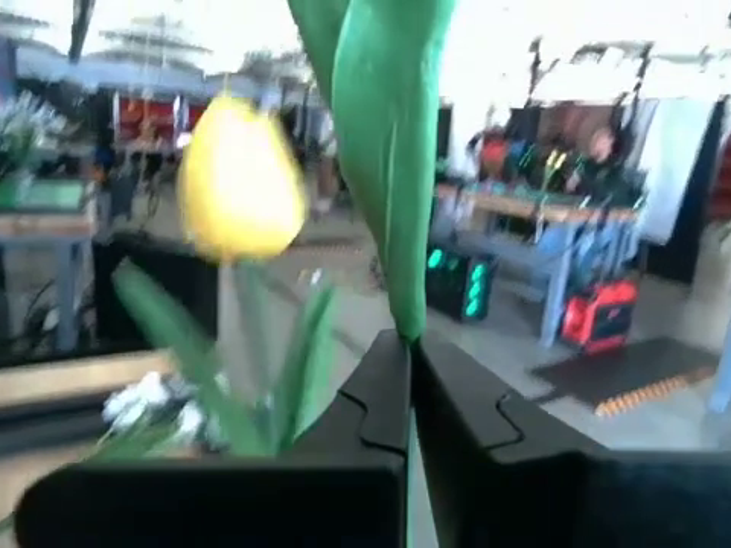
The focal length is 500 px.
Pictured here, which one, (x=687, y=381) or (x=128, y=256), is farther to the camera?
(x=687, y=381)

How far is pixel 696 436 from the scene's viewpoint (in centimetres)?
235.2

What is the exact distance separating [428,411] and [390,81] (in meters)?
0.061

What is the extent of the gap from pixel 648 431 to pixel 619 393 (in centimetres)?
36.2

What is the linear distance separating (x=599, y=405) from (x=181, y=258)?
223.4cm

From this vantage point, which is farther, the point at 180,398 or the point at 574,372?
the point at 574,372

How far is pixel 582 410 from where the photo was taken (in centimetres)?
247.8

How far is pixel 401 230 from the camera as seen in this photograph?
0.100 m

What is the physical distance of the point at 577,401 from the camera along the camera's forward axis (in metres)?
2.563

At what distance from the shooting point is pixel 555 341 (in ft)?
10.961

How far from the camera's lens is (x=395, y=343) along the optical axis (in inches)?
3.76

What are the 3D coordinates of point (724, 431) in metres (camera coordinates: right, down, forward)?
(1.726, 0.759, 2.406)

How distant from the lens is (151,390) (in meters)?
0.522

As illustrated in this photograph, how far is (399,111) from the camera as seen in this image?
0.094 m

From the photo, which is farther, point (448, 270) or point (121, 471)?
point (448, 270)

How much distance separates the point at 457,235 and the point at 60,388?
129.26 inches

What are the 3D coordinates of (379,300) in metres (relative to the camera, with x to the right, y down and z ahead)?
(0.100, 0.190, 3.550)

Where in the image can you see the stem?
[390,168]
